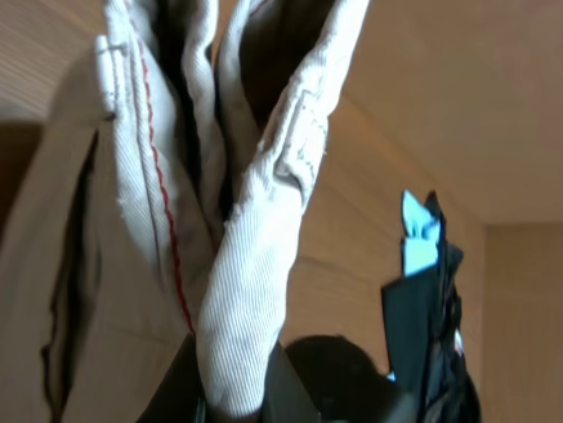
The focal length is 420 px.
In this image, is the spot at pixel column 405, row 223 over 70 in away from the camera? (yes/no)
No.
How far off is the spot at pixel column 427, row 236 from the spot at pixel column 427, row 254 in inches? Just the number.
1.4
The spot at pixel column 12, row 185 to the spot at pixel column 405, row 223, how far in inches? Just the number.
24.8
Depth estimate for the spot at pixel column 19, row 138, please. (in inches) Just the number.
11.5
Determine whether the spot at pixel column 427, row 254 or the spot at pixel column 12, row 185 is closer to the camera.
spot at pixel column 12, row 185
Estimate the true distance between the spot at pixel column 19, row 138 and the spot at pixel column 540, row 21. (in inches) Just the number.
20.5
